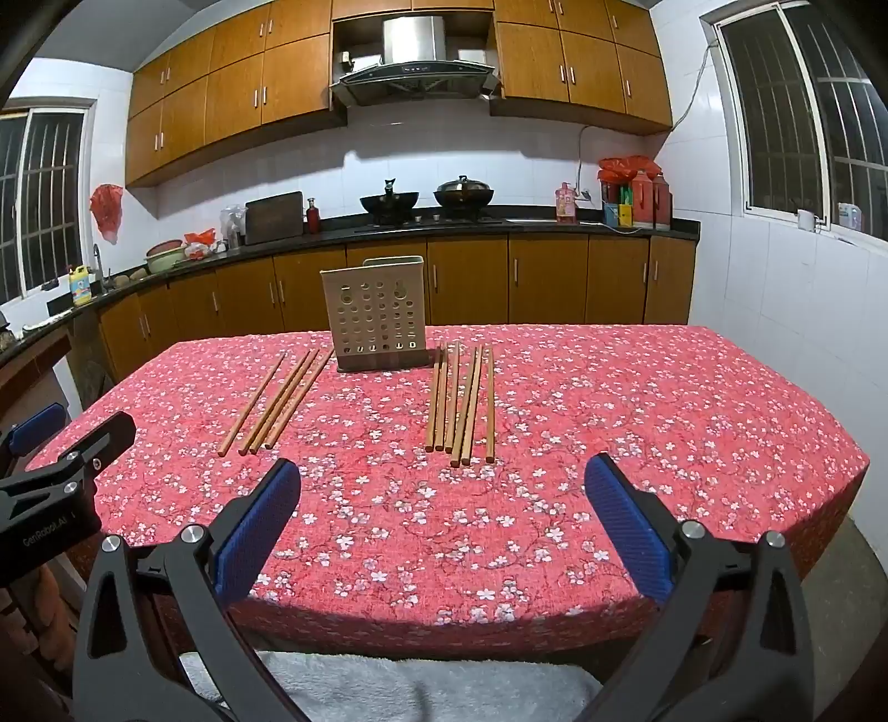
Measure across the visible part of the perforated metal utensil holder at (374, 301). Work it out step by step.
True size ≈ 12.8 cm
Edges: (329, 318), (424, 310)
Size in the image = sqrt((424 - 329)^2 + (318 - 310)^2) = 95 px
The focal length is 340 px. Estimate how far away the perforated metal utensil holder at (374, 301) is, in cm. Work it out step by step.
Depth = focal length * true size / size in the image = 340 * 12.8 / 95 = 45.8 cm
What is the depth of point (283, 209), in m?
1.86
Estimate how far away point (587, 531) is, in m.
0.21
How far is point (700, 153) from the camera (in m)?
1.26
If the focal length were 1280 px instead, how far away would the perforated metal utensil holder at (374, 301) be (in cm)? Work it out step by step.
Depth = focal length * true size / size in the image = 1280 * 12.8 / 95 = 172.5 cm
